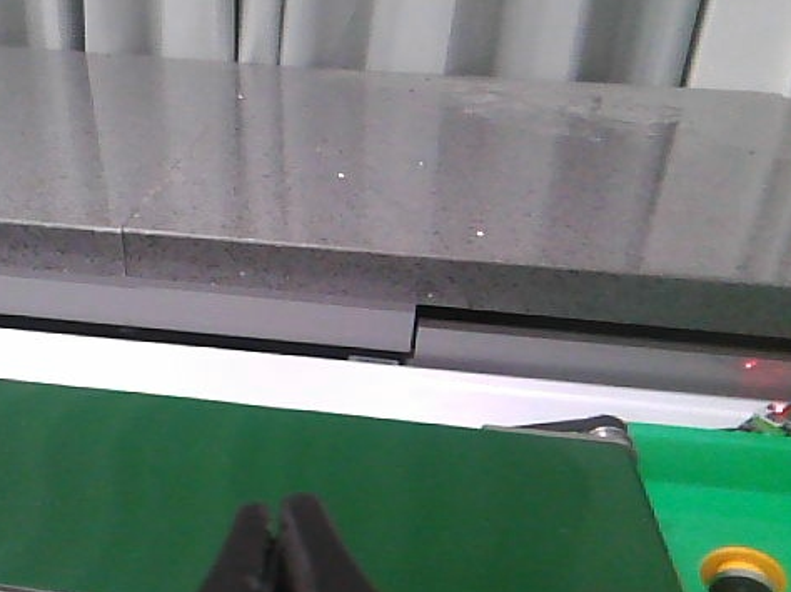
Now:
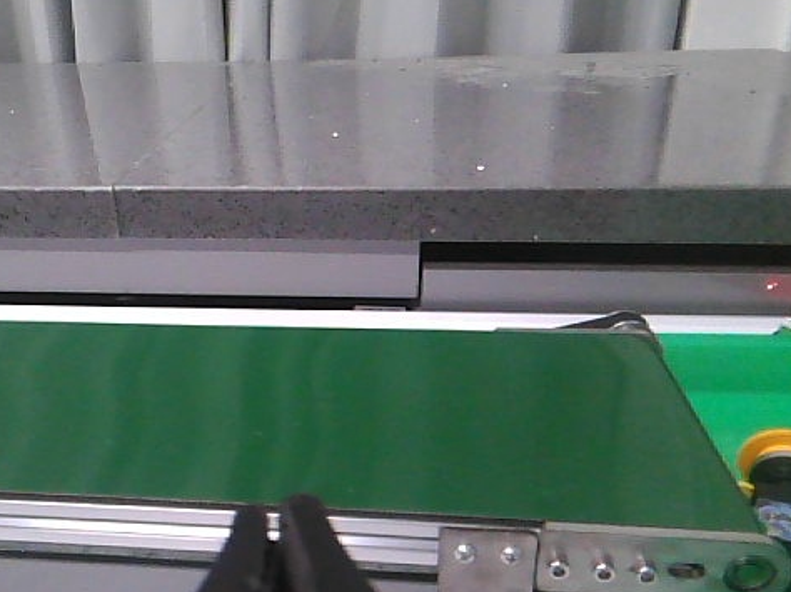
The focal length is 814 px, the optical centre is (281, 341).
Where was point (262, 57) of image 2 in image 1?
[273, 60]
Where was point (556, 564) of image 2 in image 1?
out of view
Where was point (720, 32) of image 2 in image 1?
[729, 66]
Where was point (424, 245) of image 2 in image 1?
[421, 307]
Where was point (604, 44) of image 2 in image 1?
[614, 70]
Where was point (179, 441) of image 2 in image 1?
[180, 537]
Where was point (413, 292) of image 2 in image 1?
[406, 347]
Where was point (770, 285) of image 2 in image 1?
[748, 365]
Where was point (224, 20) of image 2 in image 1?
[236, 19]
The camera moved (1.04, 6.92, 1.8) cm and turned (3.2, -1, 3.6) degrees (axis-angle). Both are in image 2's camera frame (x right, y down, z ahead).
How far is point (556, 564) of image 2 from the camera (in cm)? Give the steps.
Match in image 1: out of view, so can't triangulate
Depth ≈ 28.2 cm
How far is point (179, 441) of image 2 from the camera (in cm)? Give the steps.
Match in image 1: (180, 537)
Lens distortion: small
With the camera's turn undone = (180, 537) rotated by (-3.2, 1, -3.6) degrees = (207, 591)
Parallax in y = 591 - 441 = 150 px
Pixels from centre = 591 - 341 = 250 px
Depth = (focal length · move down - pixels from centre · move ahead) / parallax = (814 · 6.92 - 250 · 1.8) / 150 = (5632.88 - 450) / 150 = 5182.88 / 150 = 34.6 cm
